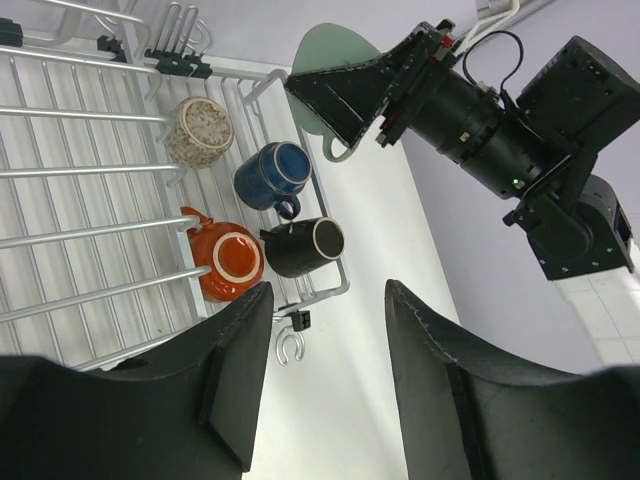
Query: dist the dish rack seen at (98, 274) to the dark blue cup seen at (270, 180)? (in inches)
Result: 7.8 inches.
Query: The dark blue cup seen at (270, 180) — depth? (in inches)
Result: 16.6 inches.
Query: I'm wondering whether the beige speckled cup seen at (201, 135) is less wide than 6 inches.
Result: Yes.
Query: How far back from the lens is the dish rack? (in inches)
Result: 15.2 inches.
Query: What's the distance from my viewpoint to the beige speckled cup seen at (201, 135)? (in inches)
Result: 16.2 inches.
